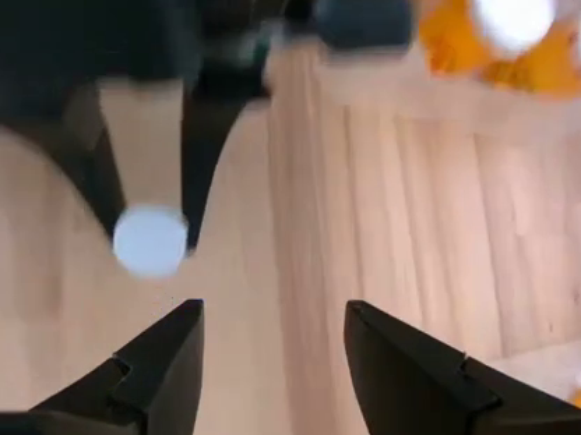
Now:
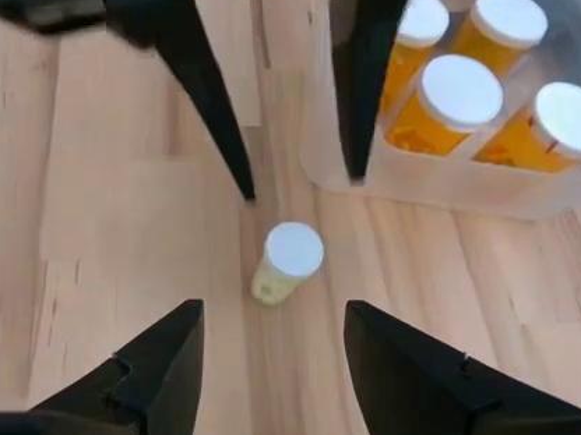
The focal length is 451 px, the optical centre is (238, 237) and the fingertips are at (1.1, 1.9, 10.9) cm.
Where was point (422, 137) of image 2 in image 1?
[458, 53]
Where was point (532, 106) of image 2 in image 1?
[576, 22]
